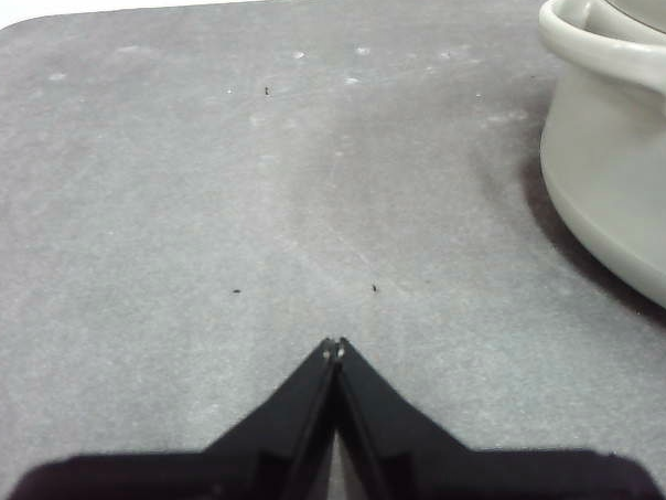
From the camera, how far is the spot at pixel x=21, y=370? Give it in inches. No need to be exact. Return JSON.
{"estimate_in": 9}

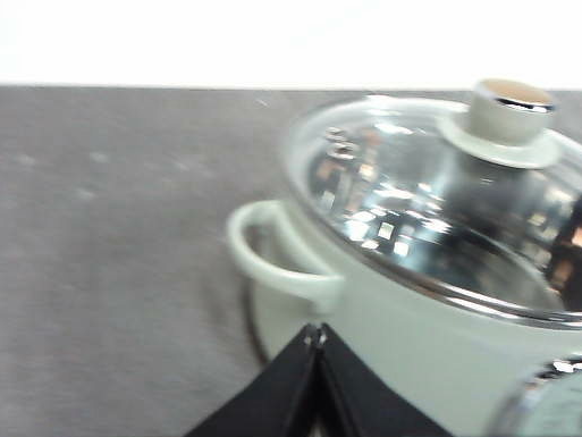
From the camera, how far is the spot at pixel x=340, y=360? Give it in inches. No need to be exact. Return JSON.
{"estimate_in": 4}

